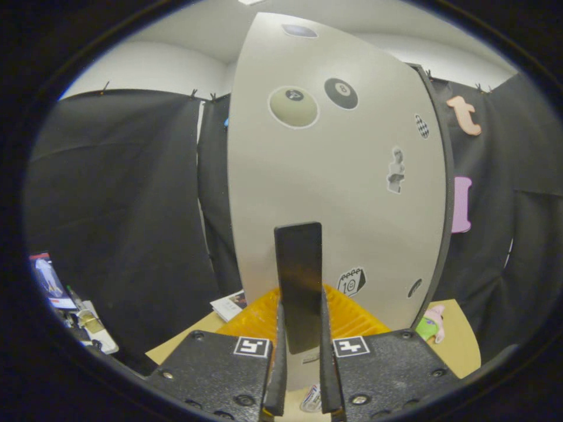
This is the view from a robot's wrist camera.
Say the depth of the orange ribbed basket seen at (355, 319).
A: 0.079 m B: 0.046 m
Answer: A
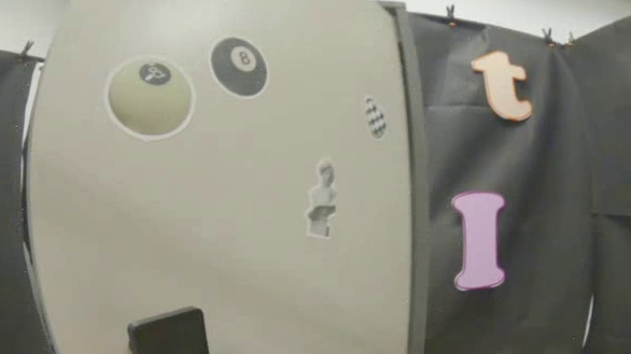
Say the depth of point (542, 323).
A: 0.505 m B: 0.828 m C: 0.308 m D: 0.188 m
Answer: B
